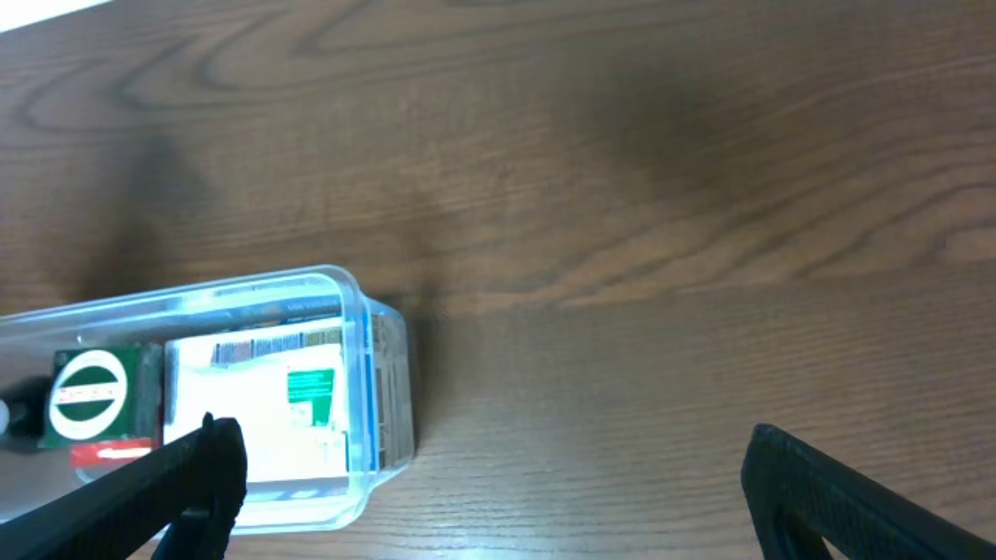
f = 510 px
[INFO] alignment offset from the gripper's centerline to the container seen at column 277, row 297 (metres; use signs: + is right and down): [-0.129, 0.064]
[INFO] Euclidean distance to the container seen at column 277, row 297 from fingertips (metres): 0.242
